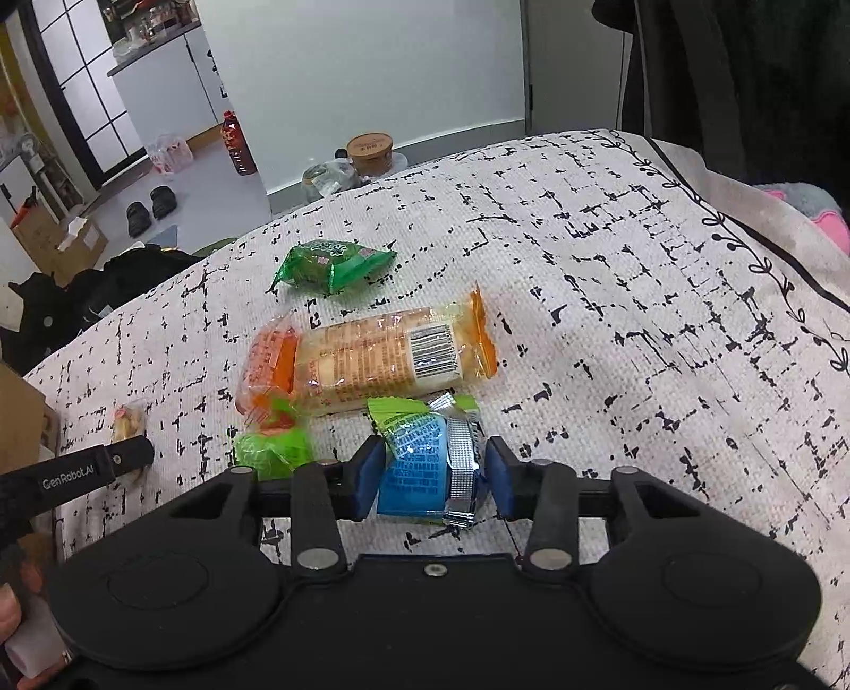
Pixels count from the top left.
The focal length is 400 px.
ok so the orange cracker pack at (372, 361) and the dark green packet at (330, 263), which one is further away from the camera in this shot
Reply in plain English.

Of the orange cracker pack at (372, 361) and the dark green packet at (330, 263), the more remote from the camera is the dark green packet.

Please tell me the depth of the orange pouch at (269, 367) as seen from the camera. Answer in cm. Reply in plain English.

Measured from the camera, the orange pouch at (269, 367) is 18.9 cm away.

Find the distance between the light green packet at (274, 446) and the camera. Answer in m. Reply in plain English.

From where the picture was taken, the light green packet at (274, 446) is about 0.154 m away.

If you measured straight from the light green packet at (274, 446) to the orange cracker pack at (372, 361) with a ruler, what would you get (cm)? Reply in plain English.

Straight-line distance, the light green packet at (274, 446) to the orange cracker pack at (372, 361): 5.7 cm.

